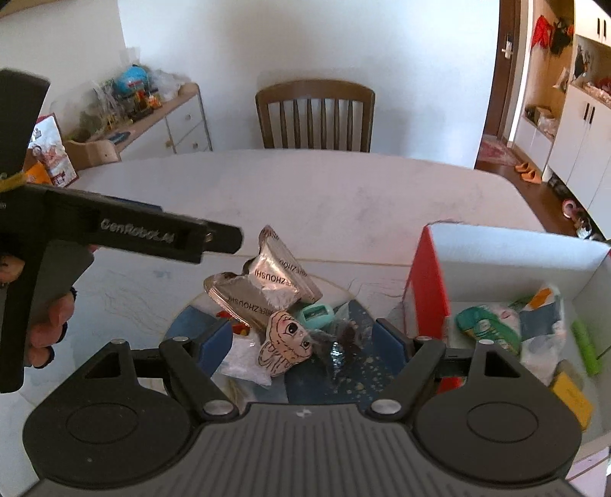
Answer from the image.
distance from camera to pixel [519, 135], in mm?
2059 mm
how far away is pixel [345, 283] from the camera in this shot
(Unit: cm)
33.0 cm
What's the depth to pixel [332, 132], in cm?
109.0 cm
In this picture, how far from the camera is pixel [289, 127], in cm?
108.8 cm
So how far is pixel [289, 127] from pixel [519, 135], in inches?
99.0 in
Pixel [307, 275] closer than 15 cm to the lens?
nope
